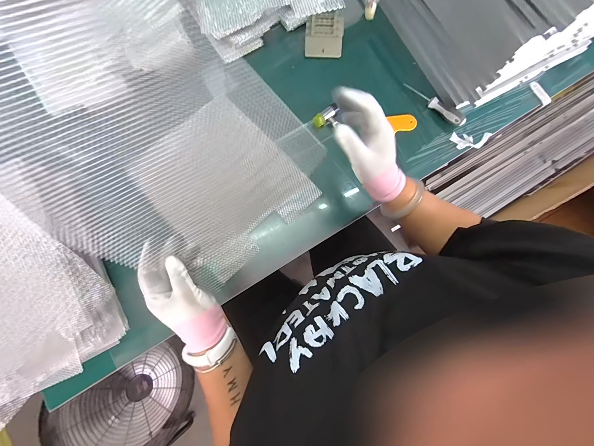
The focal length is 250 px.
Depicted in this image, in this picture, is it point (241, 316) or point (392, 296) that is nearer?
point (392, 296)

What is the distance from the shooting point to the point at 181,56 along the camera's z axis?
481 millimetres

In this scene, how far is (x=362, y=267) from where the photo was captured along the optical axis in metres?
0.333

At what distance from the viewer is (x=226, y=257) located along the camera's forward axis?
50.8 centimetres

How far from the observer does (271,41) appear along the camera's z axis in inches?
24.86

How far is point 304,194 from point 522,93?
579 mm

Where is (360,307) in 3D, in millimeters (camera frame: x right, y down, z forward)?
(73, 97, 291)

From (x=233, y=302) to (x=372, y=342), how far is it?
0.536m

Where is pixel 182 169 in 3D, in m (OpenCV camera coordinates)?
(-0.243, -0.114, 0.535)

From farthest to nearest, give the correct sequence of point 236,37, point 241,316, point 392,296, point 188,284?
1. point 241,316
2. point 236,37
3. point 188,284
4. point 392,296

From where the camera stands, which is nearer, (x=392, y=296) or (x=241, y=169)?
(x=392, y=296)

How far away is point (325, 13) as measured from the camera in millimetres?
590

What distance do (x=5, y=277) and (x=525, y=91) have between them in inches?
43.22

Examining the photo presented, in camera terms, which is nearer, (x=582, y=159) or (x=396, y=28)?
(x=396, y=28)

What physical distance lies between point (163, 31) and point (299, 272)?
0.968 m

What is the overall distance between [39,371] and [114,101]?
1.514 ft

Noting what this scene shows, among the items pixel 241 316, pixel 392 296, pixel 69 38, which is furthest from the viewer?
pixel 241 316

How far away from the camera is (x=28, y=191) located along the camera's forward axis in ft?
1.414

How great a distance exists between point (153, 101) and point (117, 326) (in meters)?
0.427

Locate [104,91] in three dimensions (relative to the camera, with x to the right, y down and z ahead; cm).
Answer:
(-34.7, -23.7, 45.6)

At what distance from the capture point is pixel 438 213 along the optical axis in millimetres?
411

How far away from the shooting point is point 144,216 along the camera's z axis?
0.494 meters

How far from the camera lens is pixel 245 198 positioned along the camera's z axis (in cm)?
54.0
